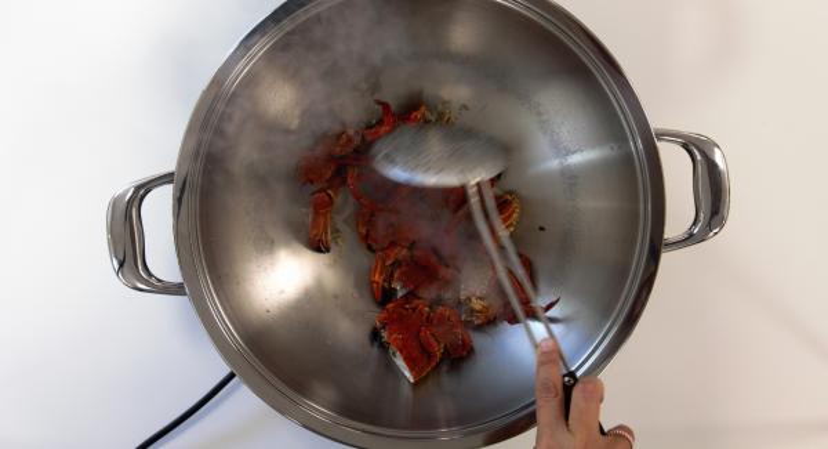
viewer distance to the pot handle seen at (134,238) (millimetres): 647
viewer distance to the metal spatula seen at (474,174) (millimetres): 712
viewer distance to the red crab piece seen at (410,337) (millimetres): 711
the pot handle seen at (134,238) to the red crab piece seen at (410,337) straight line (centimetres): 23.0
